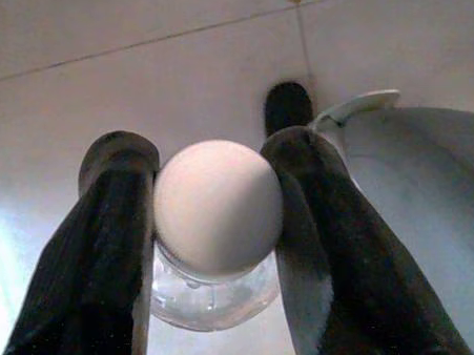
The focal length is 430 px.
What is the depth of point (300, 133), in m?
0.090
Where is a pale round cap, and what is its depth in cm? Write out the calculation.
Location: (219, 212)
Opposite edges: (218, 141), (218, 277)
Apparent span = 277 - 141 = 136 px
Real span ≈ 2.6 cm
Distance = focal length * real span / apparent span = 430 * 2.6 / 136 = 8.2 cm
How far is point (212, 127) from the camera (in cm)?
65.0
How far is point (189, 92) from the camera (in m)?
0.651
